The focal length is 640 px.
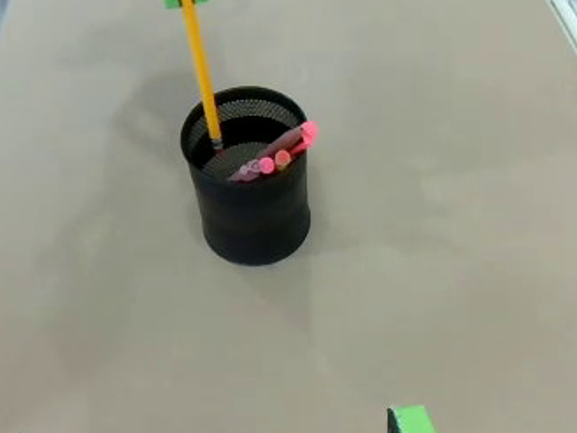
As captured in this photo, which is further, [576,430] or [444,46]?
[444,46]

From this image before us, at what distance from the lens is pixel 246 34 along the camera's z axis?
60.8cm

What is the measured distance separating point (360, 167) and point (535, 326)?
185 mm

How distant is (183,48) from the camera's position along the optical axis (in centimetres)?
60.2

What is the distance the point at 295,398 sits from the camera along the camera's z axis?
40.5 centimetres

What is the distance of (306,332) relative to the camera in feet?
1.414

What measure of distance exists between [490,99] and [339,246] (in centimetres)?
20.9

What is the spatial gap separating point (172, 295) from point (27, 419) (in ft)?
0.453

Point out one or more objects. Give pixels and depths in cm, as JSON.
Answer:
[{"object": "pinkish-red pen", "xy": [295, 137], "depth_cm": 38.2}]

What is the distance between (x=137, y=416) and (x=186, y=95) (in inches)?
11.53

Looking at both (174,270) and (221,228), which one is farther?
(174,270)

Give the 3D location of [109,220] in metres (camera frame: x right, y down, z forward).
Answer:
(-0.141, 0.002, 0.490)

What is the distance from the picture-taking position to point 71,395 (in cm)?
40.9

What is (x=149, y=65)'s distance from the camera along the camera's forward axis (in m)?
0.590

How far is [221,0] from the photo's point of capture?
641 millimetres

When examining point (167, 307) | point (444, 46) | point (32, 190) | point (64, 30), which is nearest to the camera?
point (167, 307)

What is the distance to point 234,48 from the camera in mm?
597

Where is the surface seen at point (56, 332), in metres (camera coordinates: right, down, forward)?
(-0.168, 0.084, 0.436)
